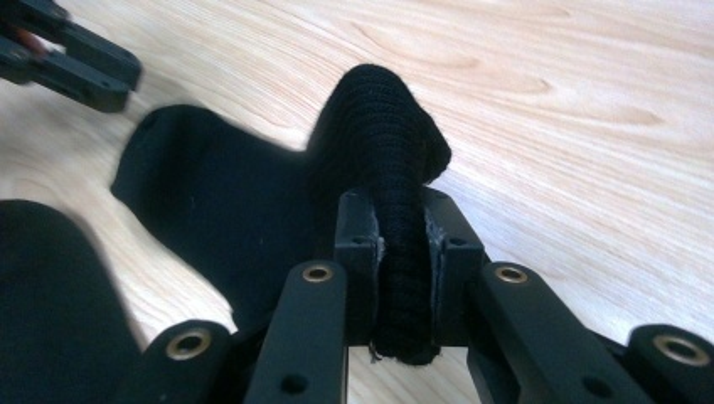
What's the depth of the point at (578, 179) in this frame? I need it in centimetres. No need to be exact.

Maybe 16cm.

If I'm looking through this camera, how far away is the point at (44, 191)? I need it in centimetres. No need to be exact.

23cm.

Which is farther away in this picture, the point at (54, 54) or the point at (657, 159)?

The point at (54, 54).

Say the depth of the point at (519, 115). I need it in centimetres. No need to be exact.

Around 19cm.

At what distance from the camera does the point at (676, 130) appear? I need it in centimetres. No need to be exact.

It's roughly 16cm from the lens.

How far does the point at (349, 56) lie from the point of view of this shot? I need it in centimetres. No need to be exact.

Close to 24cm.

